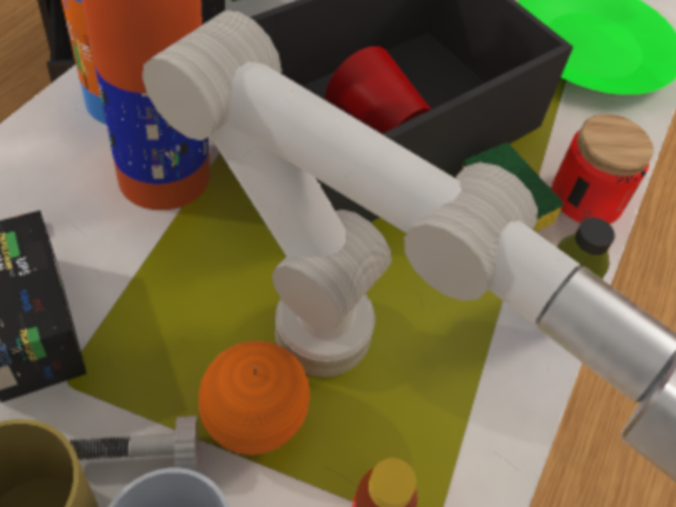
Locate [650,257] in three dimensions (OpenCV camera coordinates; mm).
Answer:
(689, 10, 1680)

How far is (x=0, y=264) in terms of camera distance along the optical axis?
62.4 centimetres

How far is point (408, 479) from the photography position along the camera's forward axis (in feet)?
1.730

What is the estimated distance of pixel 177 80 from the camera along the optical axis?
50.4cm

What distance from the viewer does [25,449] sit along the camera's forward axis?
22.10 inches

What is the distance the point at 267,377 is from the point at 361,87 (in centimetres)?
32.5

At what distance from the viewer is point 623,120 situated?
2.458 feet

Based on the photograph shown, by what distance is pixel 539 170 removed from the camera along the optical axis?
829mm

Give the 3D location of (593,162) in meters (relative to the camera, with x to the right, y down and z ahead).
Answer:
(0.245, -0.087, 0.725)

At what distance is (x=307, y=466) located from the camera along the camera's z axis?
0.629 meters

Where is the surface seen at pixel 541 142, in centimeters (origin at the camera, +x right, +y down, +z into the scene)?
(22.9, -12.5, 85.4)

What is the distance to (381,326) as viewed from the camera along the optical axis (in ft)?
2.312

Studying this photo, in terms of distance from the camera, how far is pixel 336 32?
83.3cm
